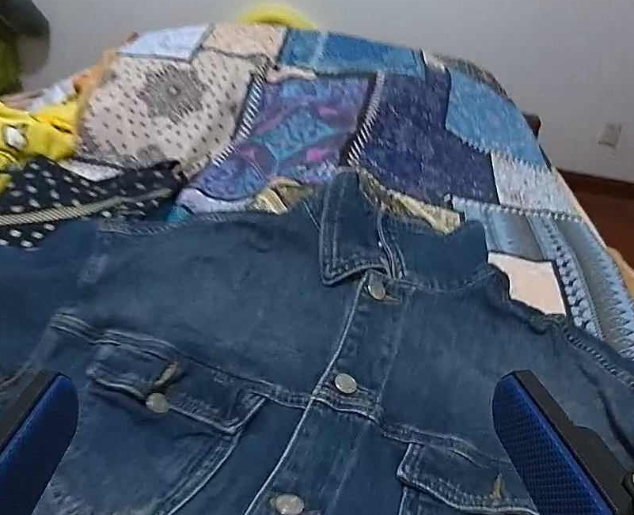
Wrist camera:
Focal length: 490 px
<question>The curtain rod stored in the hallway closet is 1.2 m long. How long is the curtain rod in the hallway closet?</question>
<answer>1.2 m</answer>
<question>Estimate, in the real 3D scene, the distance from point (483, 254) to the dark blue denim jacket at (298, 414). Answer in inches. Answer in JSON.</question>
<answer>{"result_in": 9.3}</answer>
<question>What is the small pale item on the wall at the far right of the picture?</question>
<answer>A wall outlet</answer>
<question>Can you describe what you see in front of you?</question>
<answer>A blue denim jacket with metal buttons is spread out on a bed, with a patchwork cover of mostly blue, purple and beige pieces behind it. Yellow fabric and black polka-dot fabric lie to the left, and a plain light wall is in the background. Your two blue gripper fingers show at the lower left and right edges.</answer>
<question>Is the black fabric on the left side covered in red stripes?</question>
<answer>No, the black fabric on the left has white polka dots.</answer>
